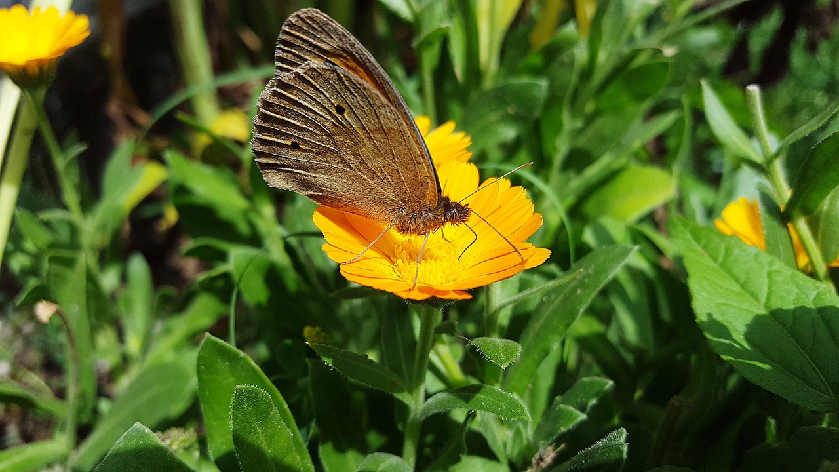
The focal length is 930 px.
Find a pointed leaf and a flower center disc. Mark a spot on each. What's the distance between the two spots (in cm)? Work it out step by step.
Pointed leaf: pixel (563, 311), depth ~ 11.0 cm
Flower center disc: pixel (430, 260), depth ~ 11.4 cm
Difference in the image plane ~ 1.7 cm
Depth difference = 11.4 - 11.0 = 0.4 cm
Total distance = sqrt(difference in the image plane**2 + depth difference**2) = sqrt(1.7**2 + 0.4**2) = 1.7 cm
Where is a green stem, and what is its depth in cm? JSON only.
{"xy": [781, 183], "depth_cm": 11.2}
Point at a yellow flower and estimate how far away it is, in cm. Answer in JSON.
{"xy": [445, 241], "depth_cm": 11.7}
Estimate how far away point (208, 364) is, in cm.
10.5
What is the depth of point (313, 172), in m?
0.113
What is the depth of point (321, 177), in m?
0.113
